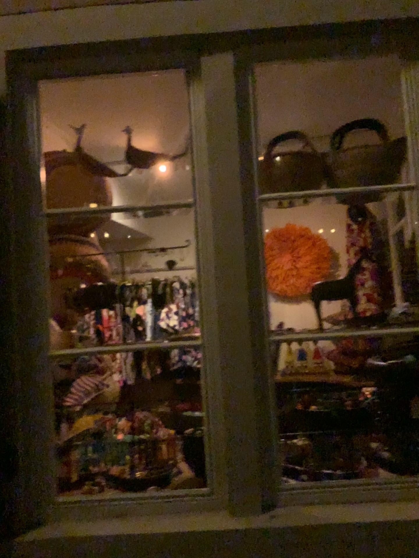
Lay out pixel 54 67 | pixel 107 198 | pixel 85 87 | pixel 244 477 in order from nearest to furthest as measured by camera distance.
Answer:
pixel 244 477, pixel 54 67, pixel 85 87, pixel 107 198

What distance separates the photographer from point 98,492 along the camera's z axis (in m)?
1.67

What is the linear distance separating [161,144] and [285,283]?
193 centimetres

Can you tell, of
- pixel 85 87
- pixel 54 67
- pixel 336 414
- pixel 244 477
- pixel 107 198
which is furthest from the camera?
pixel 107 198

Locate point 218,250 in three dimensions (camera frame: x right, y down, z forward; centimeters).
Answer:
(3, -7, 151)

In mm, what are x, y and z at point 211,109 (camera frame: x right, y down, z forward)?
(10, -541, 1548)

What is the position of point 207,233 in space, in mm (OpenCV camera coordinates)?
(-4, -129, 1526)

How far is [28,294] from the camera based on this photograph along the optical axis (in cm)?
154

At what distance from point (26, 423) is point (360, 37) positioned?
5.45 feet

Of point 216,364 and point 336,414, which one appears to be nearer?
point 216,364

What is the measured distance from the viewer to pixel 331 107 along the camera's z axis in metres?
2.57

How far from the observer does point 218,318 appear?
1.50m

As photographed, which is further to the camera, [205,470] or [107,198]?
[107,198]

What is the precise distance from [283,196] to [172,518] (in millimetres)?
1096

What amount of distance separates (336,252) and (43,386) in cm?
309

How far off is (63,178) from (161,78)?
69cm

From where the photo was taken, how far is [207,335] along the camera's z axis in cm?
151

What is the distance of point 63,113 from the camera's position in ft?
8.20

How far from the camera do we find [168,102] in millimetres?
2523

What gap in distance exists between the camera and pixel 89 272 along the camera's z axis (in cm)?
227

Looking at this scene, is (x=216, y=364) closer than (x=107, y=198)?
Yes

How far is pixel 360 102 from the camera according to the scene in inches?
98.7

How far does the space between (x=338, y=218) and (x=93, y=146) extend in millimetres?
2079
